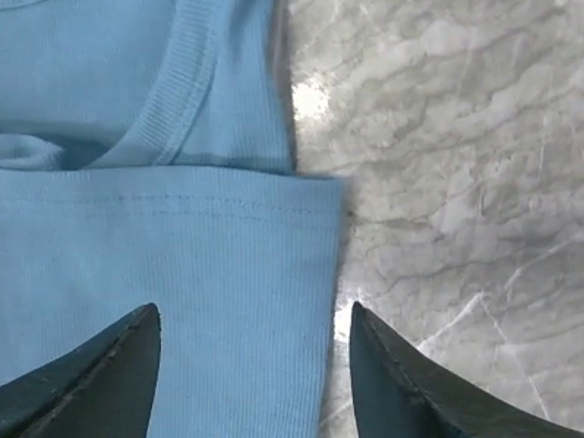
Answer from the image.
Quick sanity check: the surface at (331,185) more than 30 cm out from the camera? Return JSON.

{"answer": false}

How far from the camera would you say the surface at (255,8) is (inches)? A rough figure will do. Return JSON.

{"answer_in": 8}

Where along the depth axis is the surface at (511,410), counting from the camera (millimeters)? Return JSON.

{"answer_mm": 82}

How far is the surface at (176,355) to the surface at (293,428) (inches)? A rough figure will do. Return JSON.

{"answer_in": 2}

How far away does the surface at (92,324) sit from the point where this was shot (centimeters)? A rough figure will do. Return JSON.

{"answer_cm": 23}

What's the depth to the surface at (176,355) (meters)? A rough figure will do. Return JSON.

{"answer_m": 0.23}

